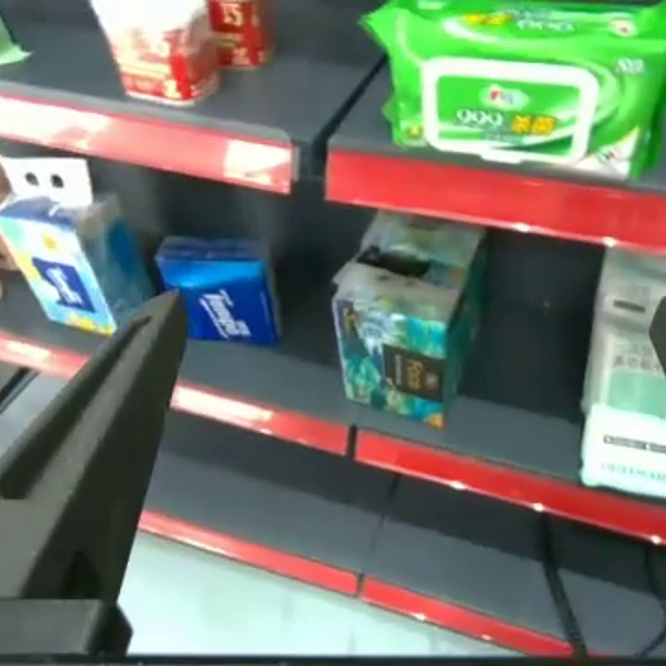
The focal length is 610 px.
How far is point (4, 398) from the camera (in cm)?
136.1
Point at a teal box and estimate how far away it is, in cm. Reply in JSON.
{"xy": [73, 246], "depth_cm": 74.5}
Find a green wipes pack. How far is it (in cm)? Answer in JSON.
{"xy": [537, 82], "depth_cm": 39.3}
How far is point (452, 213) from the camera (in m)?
0.474
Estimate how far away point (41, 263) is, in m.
0.789
